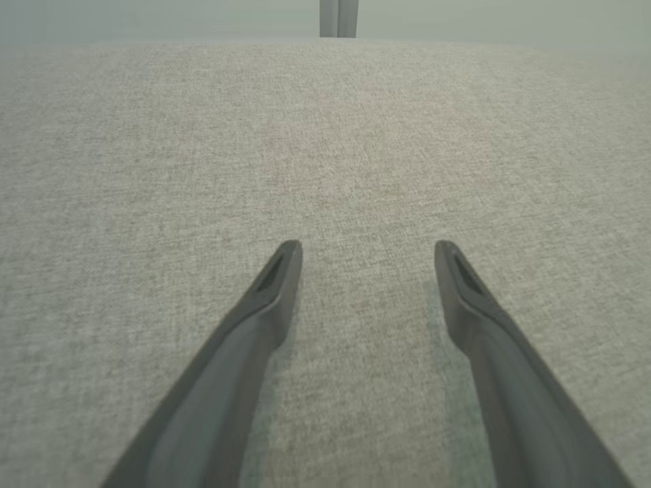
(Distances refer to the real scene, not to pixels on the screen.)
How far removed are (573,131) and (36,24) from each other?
71.9 centimetres

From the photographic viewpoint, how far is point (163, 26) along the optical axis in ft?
1.748

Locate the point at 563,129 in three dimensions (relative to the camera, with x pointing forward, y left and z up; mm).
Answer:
(176, -141, 68)

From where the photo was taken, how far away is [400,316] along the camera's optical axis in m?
0.103

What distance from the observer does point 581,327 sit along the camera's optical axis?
0.101m

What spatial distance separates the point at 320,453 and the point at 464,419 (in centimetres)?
3.9

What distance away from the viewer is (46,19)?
0.498 metres

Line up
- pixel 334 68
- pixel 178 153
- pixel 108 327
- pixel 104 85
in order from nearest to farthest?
pixel 108 327
pixel 178 153
pixel 104 85
pixel 334 68

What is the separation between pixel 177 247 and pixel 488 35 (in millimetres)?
767

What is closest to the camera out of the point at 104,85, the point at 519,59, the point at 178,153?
the point at 178,153

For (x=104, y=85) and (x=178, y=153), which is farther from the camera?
(x=104, y=85)

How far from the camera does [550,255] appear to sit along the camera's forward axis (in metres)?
0.118

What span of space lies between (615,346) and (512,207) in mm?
64

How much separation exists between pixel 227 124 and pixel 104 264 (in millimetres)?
91

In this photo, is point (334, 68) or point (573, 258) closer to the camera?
point (573, 258)

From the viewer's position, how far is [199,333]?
100 mm

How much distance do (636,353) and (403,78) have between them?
0.199 metres

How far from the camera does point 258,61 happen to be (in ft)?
0.758

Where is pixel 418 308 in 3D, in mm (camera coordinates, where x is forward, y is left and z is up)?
(105, -31, -21)

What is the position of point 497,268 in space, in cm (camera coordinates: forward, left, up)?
(11.4, -6.3, -0.9)

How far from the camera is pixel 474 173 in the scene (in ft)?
0.486

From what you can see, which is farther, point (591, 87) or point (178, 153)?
point (591, 87)

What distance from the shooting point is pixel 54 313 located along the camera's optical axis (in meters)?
0.104
